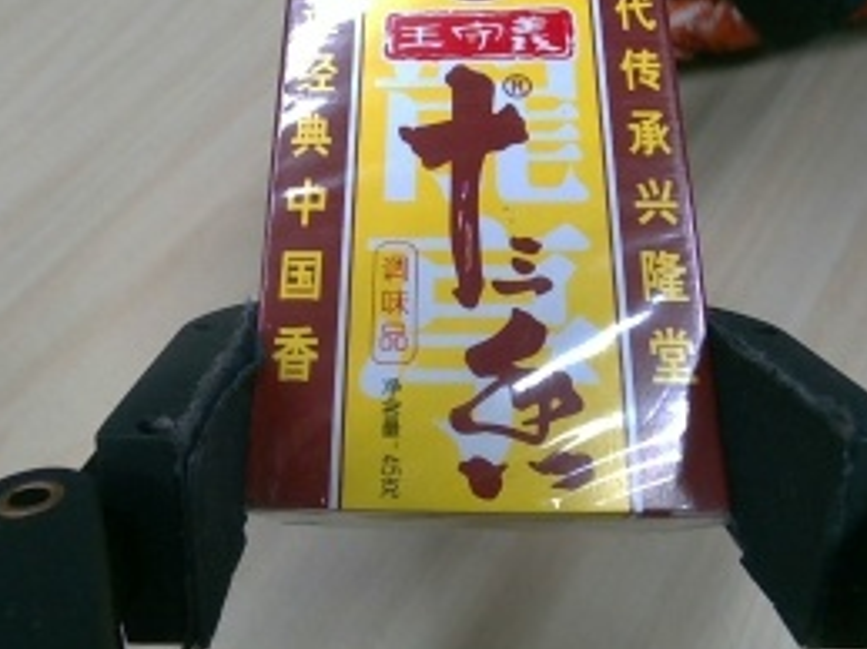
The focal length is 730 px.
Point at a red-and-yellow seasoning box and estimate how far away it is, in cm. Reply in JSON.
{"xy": [487, 379], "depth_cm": 8.1}
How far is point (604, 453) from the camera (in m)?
0.078
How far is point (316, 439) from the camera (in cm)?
8.0
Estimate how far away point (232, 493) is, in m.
0.076
